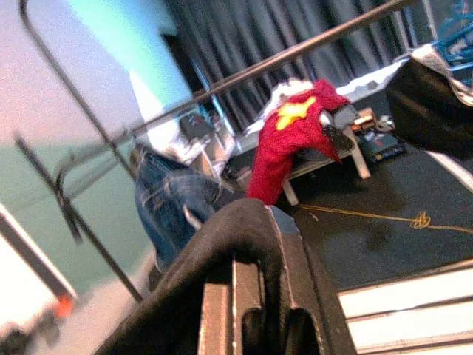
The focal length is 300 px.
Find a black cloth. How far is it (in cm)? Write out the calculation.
Pixel: (432, 120)
Opposite edges: (416, 145), (449, 84)
Size in the image = sqrt((449 - 416)**2 + (145 - 84)**2) = 69 px
Real size ~ 12.6 cm
Distance = focal length * real size / size in the image = 300 * 12.6 / 69 = 54.8 cm
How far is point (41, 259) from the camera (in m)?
1.369
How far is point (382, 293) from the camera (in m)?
1.020
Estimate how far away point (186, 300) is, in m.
0.076
